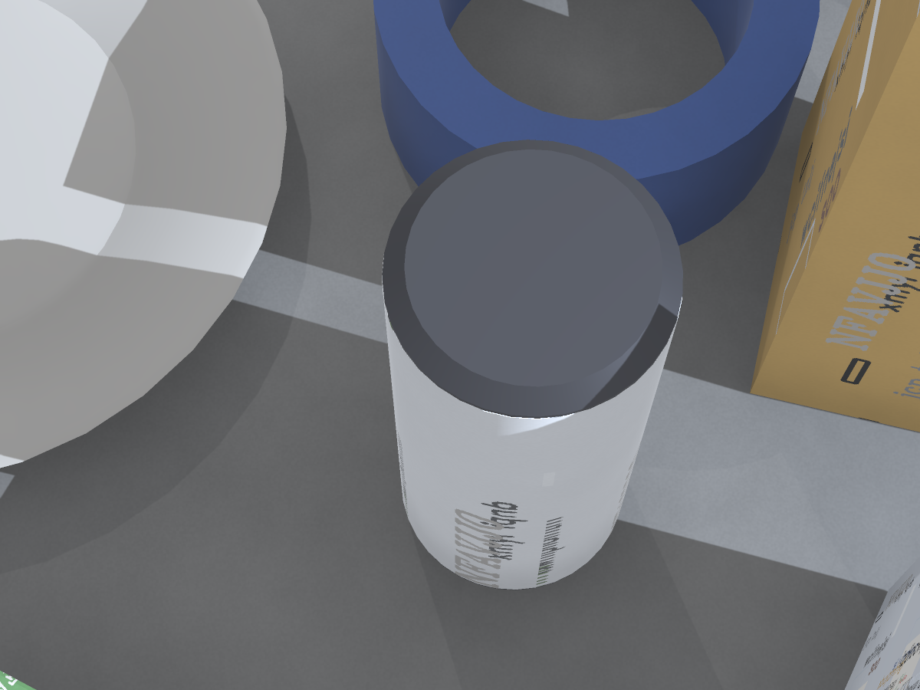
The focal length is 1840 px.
point (606, 301) vs point (37, 603), which is further away
Answer: Point (37, 603)
Are the camera and the can at (525, 354) separated by more than 20 centimeters? Yes or no?
Answer: Yes
Is point (146, 353) less than 70 centimeters from the camera? Yes or no?
Answer: Yes
Let me know the depth of point (277, 685). Answer in cm.
Answer: 42.8 centimeters
Measure how far point (37, 603) and the can at (525, 354) are from each other. Answer in cm.
Answer: 17.4 centimeters
What's the range from the camera to point (543, 125)? Answer in cm.
Answer: 42.7 centimeters
